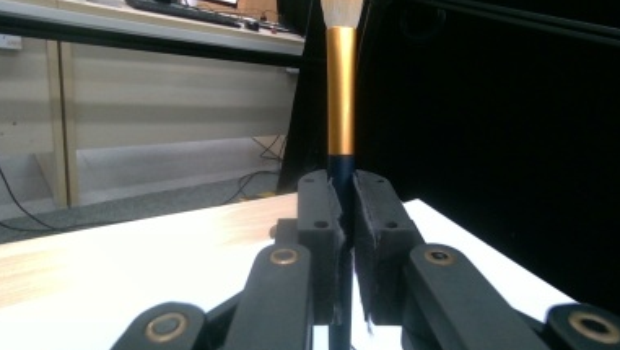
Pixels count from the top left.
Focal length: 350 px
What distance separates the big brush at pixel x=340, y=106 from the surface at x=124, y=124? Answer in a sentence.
The direct distance between the big brush at pixel x=340, y=106 and the surface at x=124, y=124 works out to 56.6 in.
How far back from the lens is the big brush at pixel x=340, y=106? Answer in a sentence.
Seen from the camera, the big brush at pixel x=340, y=106 lies at a depth of 3.9 in.
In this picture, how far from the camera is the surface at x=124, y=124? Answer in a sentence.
Measured from the camera, the surface at x=124, y=124 is 52.5 in away.
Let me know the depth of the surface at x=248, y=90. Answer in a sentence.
Measured from the camera, the surface at x=248, y=90 is 64.4 in away.
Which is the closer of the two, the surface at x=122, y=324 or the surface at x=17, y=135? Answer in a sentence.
Depth-wise, of the surface at x=122, y=324 and the surface at x=17, y=135, the nearer is the surface at x=122, y=324.
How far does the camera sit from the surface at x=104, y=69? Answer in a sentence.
The range from the camera to the surface at x=104, y=69 is 47.1 in.
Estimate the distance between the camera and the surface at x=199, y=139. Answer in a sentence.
From the lens, the surface at x=199, y=139 is about 62.6 in away.
